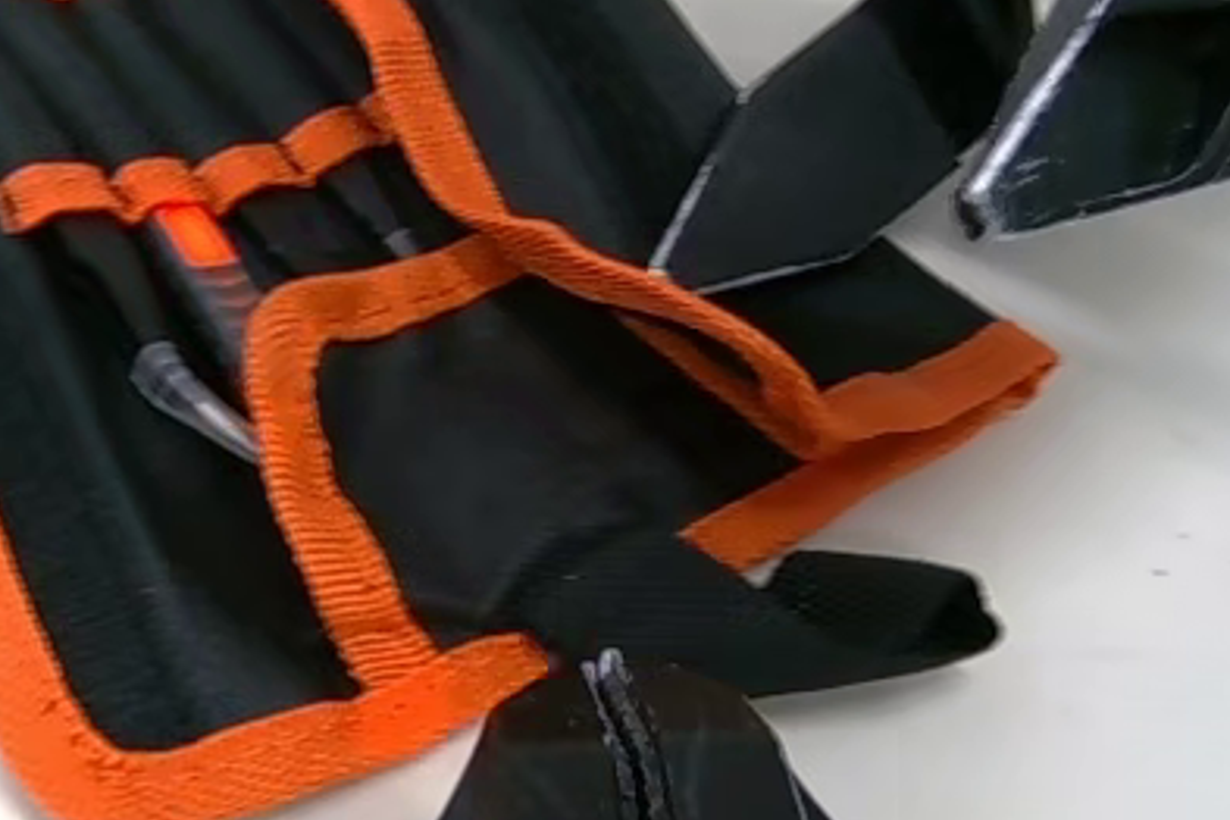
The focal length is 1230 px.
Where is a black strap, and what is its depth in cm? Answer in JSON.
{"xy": [749, 611], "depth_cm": 14.4}
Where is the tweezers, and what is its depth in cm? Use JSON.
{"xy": [189, 402], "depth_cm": 16.4}
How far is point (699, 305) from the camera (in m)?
0.150
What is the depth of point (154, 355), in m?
0.167
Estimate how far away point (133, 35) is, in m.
0.205
